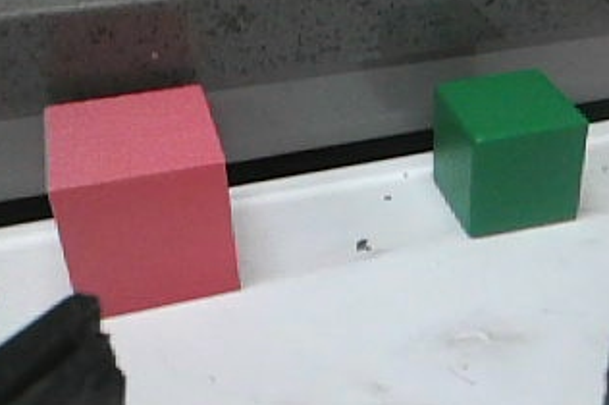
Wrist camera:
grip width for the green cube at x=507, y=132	0.07 m
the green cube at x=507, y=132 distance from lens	0.37 m
